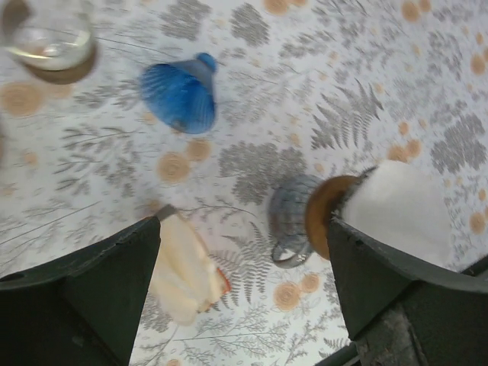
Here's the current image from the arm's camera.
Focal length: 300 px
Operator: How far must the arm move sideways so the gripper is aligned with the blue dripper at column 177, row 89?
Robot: left 87 mm
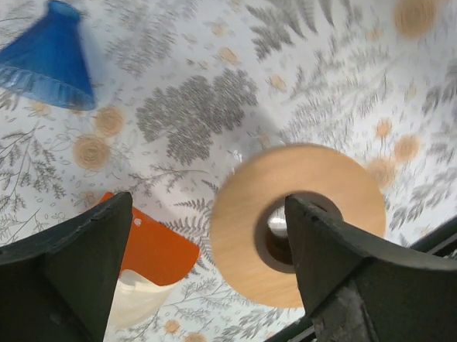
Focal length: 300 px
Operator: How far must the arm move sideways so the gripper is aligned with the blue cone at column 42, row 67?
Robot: left 137 mm
